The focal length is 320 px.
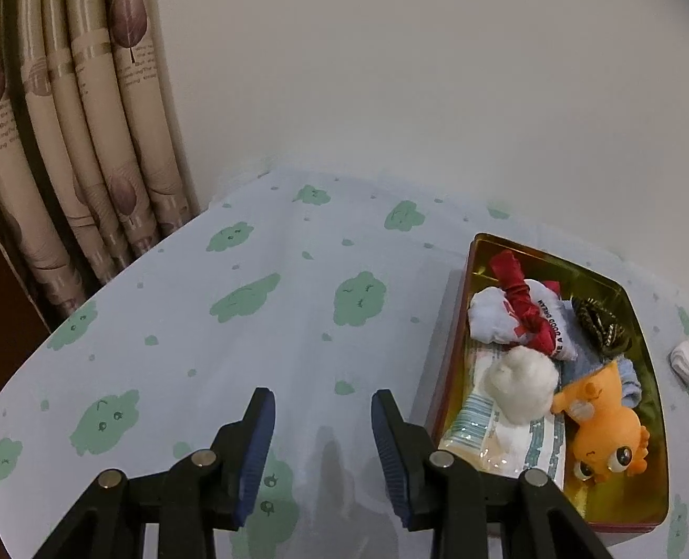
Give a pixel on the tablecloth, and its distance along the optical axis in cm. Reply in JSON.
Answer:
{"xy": [223, 368], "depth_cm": 21.2}

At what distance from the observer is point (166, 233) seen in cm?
64.3

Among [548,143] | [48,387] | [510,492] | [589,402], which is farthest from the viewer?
[548,143]

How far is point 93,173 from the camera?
0.45 m

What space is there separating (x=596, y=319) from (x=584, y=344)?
2.0cm

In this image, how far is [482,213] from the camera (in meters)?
0.41

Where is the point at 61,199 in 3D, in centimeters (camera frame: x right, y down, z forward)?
(-48.5, -15.5, 39.0)

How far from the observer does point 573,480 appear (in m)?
0.14

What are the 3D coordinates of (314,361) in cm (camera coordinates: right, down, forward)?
(-2.1, 5.8, 22.5)

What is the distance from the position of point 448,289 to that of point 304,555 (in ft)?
0.81

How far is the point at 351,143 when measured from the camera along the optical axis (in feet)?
1.50

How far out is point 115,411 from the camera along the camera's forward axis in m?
0.17

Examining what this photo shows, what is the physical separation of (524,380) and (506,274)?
4.32 inches

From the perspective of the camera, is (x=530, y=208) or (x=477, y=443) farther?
(x=530, y=208)

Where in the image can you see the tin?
[650,399]

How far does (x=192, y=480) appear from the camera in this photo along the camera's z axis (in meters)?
0.06

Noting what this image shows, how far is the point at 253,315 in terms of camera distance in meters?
0.26

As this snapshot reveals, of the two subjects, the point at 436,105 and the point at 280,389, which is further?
the point at 436,105

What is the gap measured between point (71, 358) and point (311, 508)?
0.767 feet
